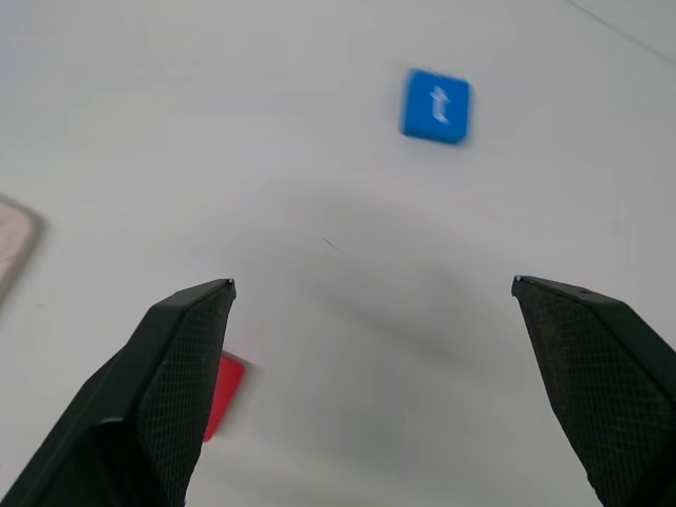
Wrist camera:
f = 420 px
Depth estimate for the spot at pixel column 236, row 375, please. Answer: roughly 6.5 inches
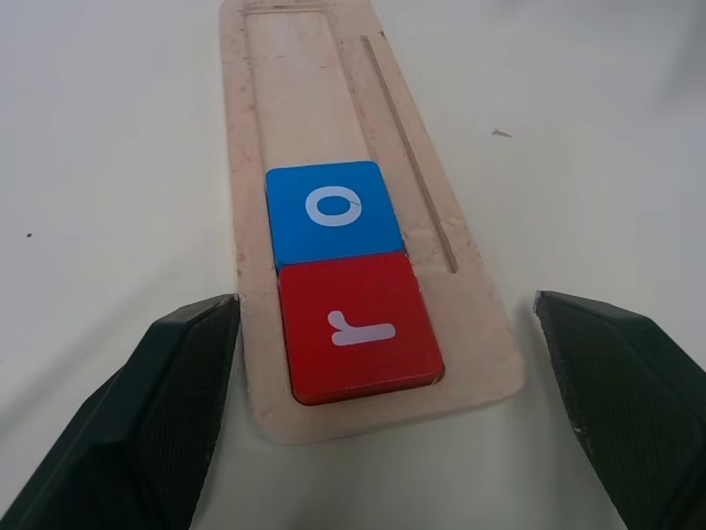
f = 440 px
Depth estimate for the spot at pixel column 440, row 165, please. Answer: roughly 5.2 inches
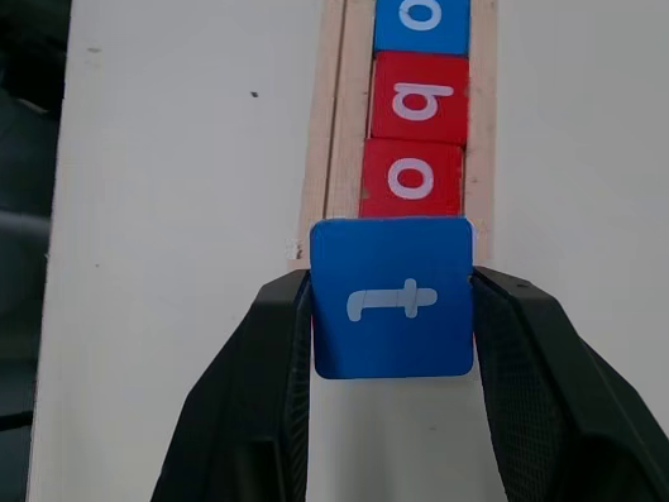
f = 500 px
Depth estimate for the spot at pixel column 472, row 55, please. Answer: roughly 6.3 inches
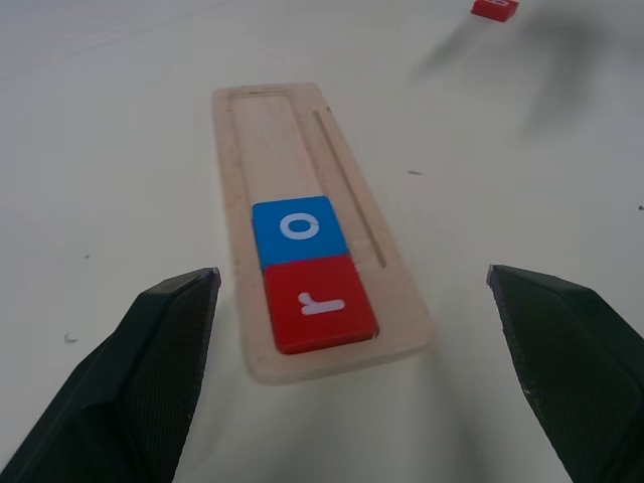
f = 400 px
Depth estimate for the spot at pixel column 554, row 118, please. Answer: roughly 8.7 inches
